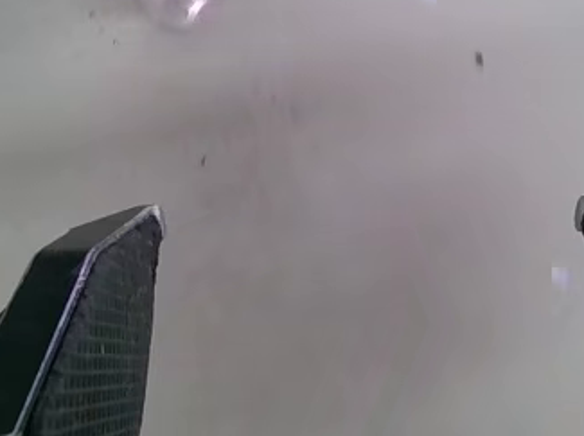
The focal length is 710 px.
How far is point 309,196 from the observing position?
0.181 metres

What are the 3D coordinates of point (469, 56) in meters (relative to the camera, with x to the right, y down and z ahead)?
(0.056, -0.051, 0.221)

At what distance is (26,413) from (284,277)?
0.106 m

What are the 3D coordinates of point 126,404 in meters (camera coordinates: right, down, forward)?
(-0.019, 0.021, 0.082)

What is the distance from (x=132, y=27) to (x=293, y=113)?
0.160 feet

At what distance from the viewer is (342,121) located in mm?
195

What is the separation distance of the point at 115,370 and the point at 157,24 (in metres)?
0.132

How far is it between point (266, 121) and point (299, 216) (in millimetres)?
30

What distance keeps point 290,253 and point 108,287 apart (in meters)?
0.093

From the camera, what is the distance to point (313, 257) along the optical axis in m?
0.170

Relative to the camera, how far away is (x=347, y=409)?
5.66 inches

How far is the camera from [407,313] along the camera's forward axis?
164 millimetres

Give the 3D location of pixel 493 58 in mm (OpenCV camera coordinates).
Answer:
(64, -51, 224)

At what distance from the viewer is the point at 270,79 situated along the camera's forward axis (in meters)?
0.195

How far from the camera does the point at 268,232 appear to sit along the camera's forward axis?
0.560 feet

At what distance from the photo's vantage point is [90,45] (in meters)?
0.179

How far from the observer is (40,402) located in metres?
0.061
